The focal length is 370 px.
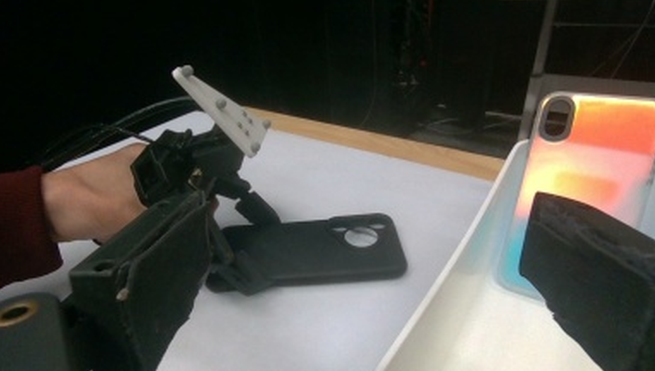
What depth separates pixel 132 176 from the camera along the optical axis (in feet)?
0.86

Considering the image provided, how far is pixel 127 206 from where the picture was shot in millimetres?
258

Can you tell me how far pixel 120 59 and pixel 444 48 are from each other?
152.9 centimetres

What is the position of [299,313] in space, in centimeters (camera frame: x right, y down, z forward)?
(-2.1, 9.5, 27.7)

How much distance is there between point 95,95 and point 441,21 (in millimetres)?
1619

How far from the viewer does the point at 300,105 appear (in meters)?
1.70

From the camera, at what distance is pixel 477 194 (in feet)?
1.28

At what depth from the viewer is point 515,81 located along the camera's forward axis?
1.77 meters

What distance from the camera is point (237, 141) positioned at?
0.796 ft

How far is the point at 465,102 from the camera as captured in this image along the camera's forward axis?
186.3cm

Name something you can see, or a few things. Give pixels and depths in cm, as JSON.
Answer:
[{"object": "black phone case", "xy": [324, 246], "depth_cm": 32.2}, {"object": "narrow white bin", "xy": [443, 301], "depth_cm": 17.7}]

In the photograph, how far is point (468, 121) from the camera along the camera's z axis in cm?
187.9

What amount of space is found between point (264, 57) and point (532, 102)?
1.13m

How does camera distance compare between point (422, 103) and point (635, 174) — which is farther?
point (422, 103)

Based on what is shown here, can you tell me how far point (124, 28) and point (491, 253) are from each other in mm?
1251

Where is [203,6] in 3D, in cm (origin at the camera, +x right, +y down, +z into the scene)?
(-45.2, -65.2, 135.5)

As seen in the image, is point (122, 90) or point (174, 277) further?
point (122, 90)

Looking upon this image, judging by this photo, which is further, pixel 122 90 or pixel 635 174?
pixel 122 90
